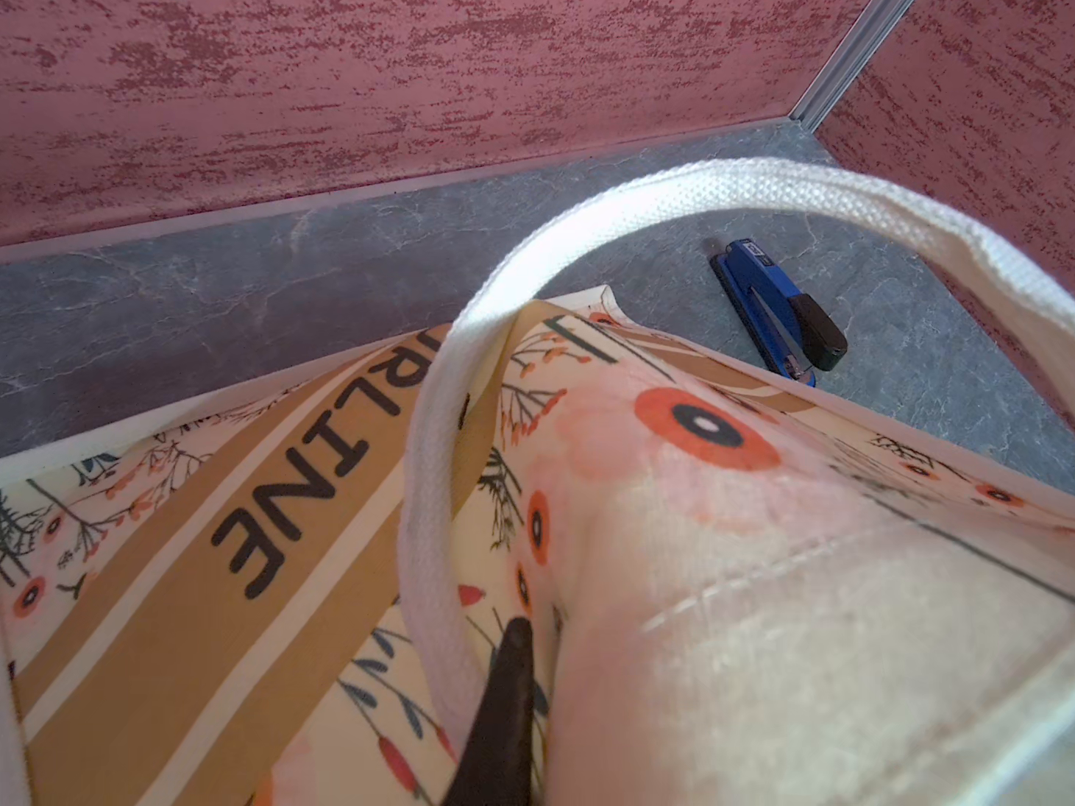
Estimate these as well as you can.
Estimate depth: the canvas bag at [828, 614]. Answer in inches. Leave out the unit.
2.5
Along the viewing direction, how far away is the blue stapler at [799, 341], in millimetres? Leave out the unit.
446
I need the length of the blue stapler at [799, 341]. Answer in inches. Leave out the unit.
5.6
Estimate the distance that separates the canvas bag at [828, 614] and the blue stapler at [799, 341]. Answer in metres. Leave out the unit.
0.431
